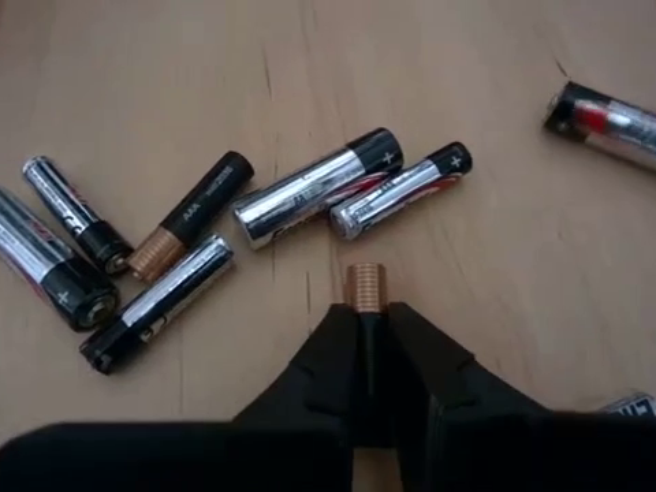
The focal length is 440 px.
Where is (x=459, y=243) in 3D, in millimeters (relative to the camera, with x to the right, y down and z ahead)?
(36, -1, 123)

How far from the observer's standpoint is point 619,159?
0.449 ft

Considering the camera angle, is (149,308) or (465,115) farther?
(465,115)

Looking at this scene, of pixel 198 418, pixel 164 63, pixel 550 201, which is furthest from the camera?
pixel 164 63

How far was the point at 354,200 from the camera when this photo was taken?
4.71 inches

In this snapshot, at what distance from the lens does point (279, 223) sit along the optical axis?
0.115 m

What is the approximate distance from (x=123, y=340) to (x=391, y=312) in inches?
2.48

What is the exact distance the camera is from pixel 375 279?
0.107 m

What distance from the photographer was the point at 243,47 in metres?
0.155

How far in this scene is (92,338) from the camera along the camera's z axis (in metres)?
0.102

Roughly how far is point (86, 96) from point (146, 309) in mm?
84

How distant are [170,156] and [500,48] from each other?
119mm

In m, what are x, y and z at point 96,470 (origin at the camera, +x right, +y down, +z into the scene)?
(-0.019, 0.019, 0.036)

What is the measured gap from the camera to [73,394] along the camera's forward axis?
104mm

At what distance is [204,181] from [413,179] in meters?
0.058

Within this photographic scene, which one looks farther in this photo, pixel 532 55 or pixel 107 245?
pixel 532 55

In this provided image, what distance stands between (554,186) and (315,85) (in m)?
0.081

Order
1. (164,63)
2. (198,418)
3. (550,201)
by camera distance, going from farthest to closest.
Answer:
(164,63)
(550,201)
(198,418)

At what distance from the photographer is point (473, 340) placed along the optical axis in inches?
4.40

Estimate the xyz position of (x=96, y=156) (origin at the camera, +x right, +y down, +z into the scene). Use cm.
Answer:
(-7.1, -2.8, 13.4)

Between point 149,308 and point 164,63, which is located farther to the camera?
point 164,63

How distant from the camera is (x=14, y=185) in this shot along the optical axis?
0.129 m

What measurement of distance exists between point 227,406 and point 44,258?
0.058 metres
